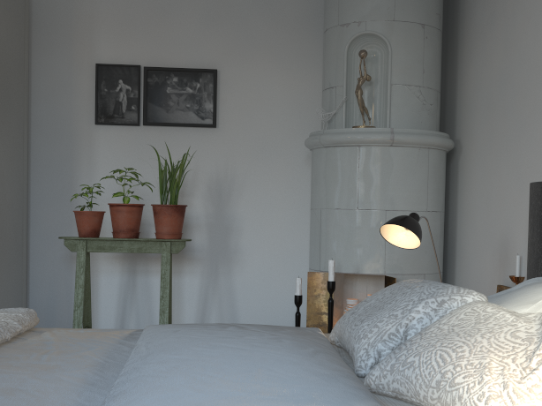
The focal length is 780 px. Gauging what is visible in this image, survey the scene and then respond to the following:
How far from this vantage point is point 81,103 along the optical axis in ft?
14.8

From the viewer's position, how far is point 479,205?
3.76 m

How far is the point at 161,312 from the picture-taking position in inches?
155

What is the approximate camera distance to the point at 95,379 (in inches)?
66.8

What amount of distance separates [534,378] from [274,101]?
3374 millimetres

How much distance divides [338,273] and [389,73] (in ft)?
3.32

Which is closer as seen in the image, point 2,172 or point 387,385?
point 387,385

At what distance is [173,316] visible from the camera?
452 centimetres

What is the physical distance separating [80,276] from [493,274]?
202cm

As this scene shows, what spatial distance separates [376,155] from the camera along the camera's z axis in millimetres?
3813

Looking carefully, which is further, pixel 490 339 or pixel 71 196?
pixel 71 196

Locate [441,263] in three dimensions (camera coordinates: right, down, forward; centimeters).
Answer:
(88, 31, 402)

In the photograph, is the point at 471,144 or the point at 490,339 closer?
the point at 490,339

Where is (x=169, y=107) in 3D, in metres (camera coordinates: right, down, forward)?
(-0.58, -0.54, 4.51)

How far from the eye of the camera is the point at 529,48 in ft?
10.5

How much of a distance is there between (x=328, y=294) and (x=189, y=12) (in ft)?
6.01

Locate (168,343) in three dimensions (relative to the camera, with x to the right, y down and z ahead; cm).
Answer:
(-24, 33, 184)

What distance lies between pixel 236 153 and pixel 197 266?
2.28 ft

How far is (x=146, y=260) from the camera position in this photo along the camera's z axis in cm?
451

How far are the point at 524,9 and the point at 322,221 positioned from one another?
4.55 ft

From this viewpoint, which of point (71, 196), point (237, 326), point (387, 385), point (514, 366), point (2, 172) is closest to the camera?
point (514, 366)

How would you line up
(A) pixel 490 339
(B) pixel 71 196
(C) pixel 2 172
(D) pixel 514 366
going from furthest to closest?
(B) pixel 71 196 > (C) pixel 2 172 > (A) pixel 490 339 > (D) pixel 514 366

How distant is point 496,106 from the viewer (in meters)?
3.57
